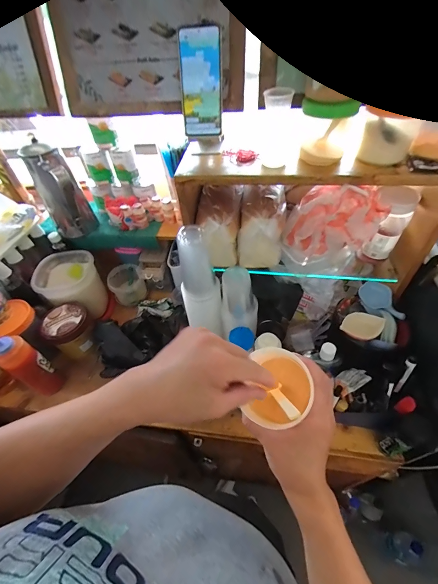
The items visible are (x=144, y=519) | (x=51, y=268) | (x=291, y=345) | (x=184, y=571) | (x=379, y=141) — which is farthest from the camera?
(x=51, y=268)

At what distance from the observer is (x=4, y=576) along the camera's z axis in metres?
0.181

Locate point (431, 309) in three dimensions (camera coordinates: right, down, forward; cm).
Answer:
(42.6, 3.4, 54.6)

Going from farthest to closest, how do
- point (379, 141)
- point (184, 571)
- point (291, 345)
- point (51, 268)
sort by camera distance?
point (51, 268), point (291, 345), point (379, 141), point (184, 571)

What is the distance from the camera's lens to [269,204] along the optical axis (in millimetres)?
562

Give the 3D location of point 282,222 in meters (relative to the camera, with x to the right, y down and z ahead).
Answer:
(0.133, -0.147, 0.573)

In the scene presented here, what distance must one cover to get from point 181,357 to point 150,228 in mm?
703

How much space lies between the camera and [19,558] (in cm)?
19.4

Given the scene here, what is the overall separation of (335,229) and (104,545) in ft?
1.826

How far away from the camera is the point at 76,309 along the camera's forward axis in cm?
78.2

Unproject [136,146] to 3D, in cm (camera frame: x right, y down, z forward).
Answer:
(-23.6, -41.7, 78.1)

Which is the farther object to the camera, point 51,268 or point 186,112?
point 51,268

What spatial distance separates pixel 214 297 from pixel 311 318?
0.293 metres

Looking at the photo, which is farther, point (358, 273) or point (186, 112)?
point (358, 273)

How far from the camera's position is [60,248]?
85.9cm

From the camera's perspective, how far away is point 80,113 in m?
0.543

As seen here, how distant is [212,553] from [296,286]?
56.0 centimetres

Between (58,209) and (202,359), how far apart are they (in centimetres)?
79.8

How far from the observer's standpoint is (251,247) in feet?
1.996

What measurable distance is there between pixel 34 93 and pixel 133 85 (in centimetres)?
19.4

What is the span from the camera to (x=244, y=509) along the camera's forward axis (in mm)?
1169

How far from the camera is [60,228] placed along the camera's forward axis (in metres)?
0.856

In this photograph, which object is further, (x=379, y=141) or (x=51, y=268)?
(x=51, y=268)
